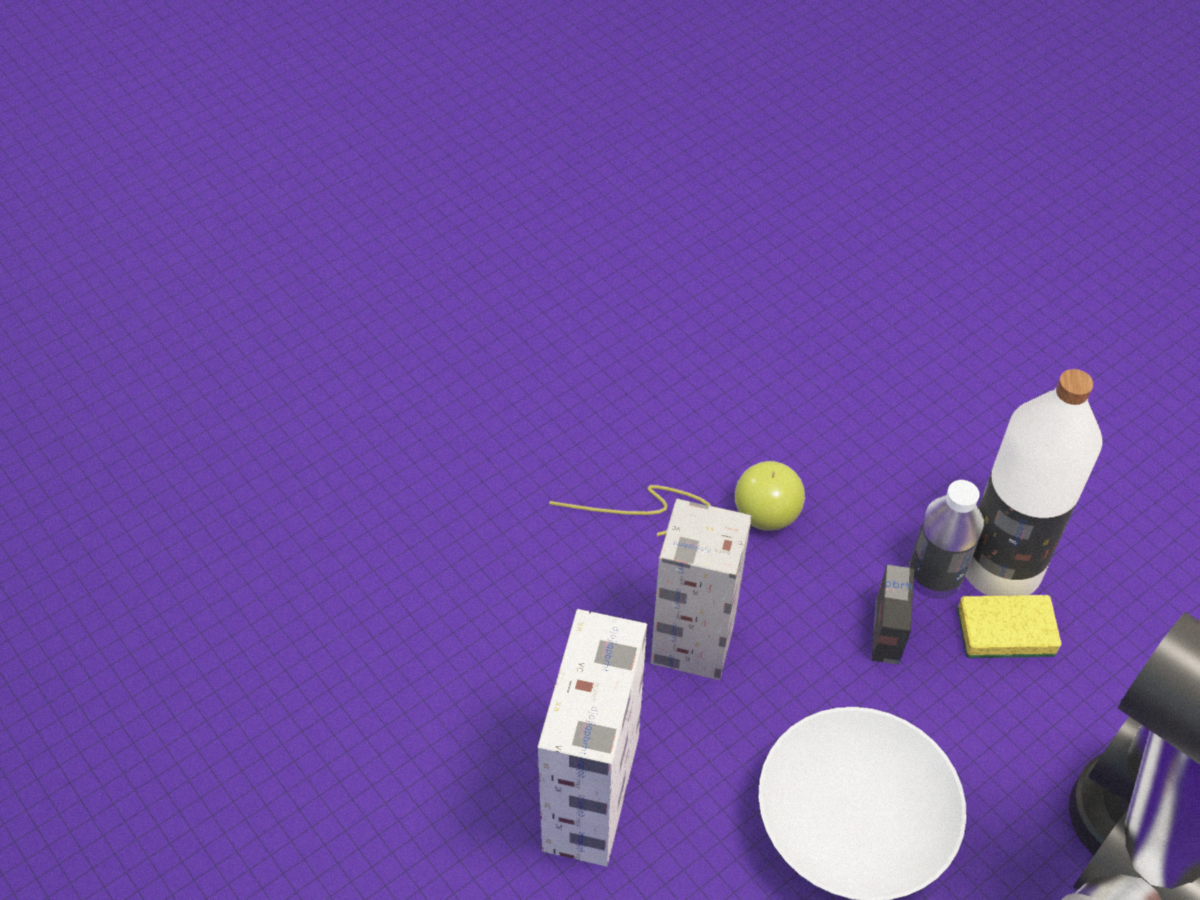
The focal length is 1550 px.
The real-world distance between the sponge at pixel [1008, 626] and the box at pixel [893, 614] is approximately 0.4 ft.
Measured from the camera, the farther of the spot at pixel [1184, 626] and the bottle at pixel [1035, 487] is the bottle at pixel [1035, 487].
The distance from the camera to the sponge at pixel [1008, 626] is 5.2 ft.
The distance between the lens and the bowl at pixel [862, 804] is 4.9 ft.
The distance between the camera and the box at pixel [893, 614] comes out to 5.1 ft.
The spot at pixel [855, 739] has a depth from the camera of 4.9 ft.
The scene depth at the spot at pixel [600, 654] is 4.4 ft.
